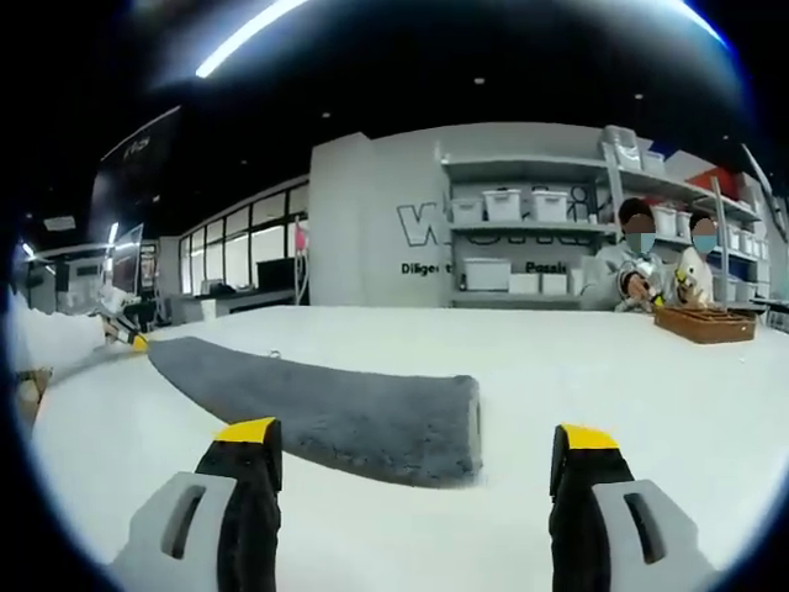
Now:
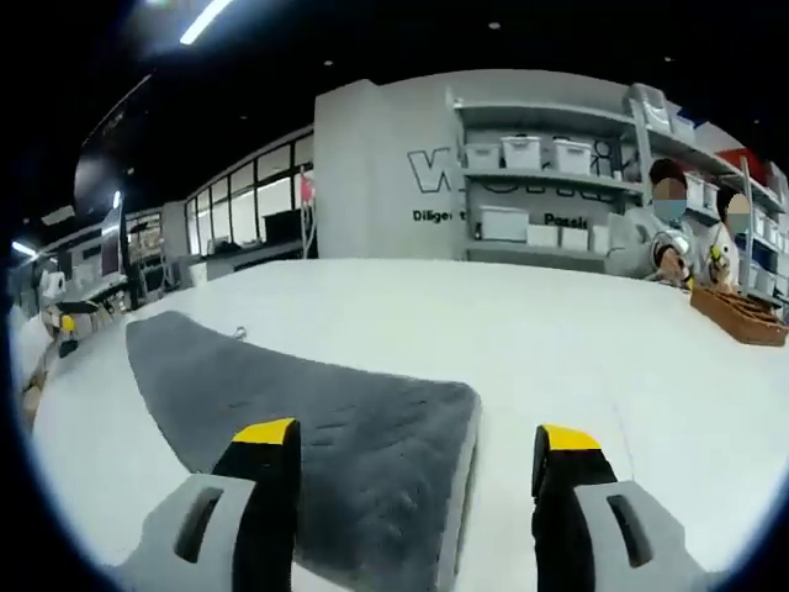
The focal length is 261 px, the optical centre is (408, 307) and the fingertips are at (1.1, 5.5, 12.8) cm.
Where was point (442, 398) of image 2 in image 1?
[450, 392]
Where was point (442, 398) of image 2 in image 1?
[450, 392]
